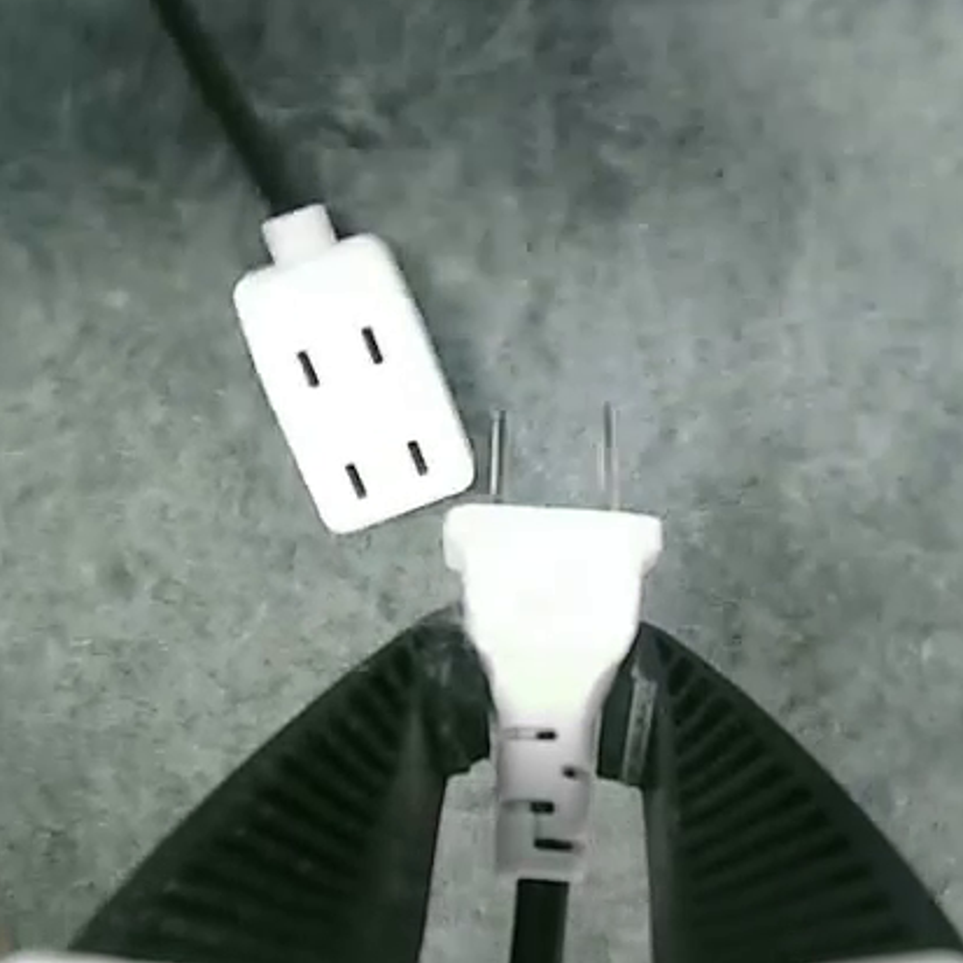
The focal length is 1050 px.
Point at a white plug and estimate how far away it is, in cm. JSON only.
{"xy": [551, 581], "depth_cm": 11.6}
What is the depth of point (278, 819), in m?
0.093
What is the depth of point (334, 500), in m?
0.194
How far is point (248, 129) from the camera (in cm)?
19.0
